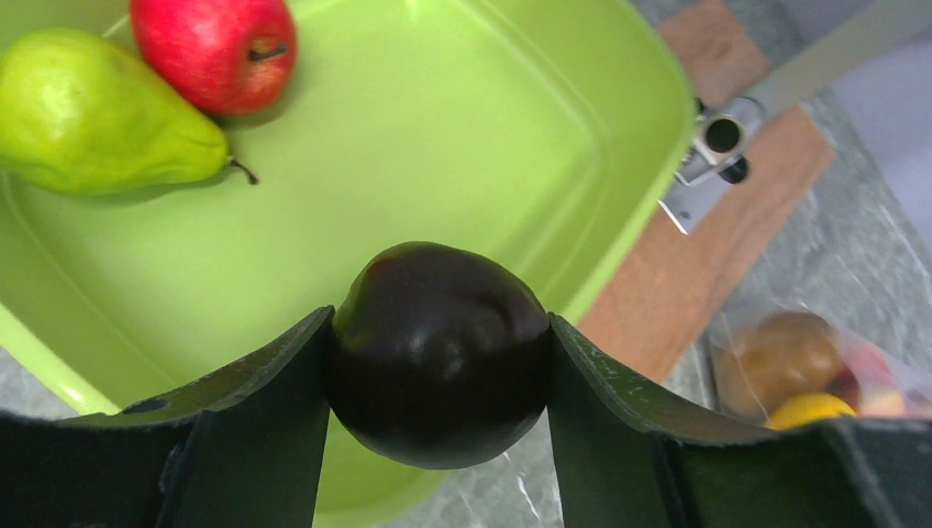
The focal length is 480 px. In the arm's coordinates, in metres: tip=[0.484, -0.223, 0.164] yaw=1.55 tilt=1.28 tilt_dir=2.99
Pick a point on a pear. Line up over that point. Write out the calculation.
Pear: pixel (104, 134)
Where the gripper would land: (445, 322)
Offset right in the image ≈ -0.128 m
Offset up in the image ≈ 0.084 m
Image right, in the arm's axes = (cos(yaw), sin(yaw)) = (cos(1.55), sin(1.55)) = (0.021, 1.000)
Image up, in the arm's axes = (-sin(yaw), cos(yaw)) = (-1.000, 0.021)
Move = offset right * image right + offset up * image up = -0.128 * (0.021, 1.000) + 0.084 * (-1.000, 0.021) = (-0.087, -0.126) m
Goal = tip + move = (0.484, -0.223) + (-0.087, -0.126) = (0.397, -0.349) m
Length of the move = sqrt((-0.087)^2 + (-0.126)^2) = 0.153 m
Lined up already (within 0.02 m)? 0.153 >= 0.02, so no
